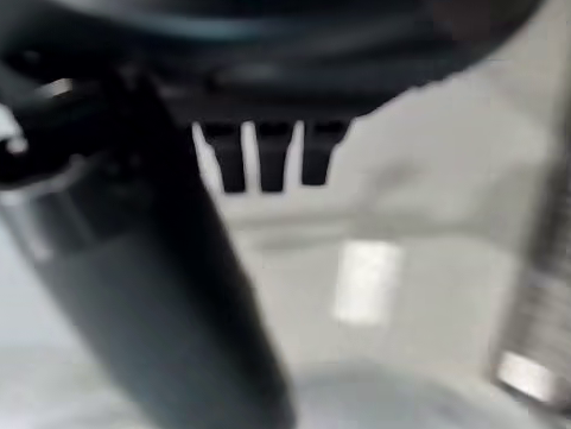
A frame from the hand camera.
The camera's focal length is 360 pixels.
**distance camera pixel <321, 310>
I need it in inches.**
~26.1 inches

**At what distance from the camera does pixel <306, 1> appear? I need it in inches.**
~1.8 inches

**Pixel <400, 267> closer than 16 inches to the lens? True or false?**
false

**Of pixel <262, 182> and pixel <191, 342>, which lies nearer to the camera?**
pixel <191, 342>

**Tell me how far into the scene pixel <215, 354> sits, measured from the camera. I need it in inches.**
~2.7 inches

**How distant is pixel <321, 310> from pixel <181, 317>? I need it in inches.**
~24.7 inches

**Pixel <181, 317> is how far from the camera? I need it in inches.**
~2.4 inches

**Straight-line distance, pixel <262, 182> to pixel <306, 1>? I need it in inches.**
~4.3 inches

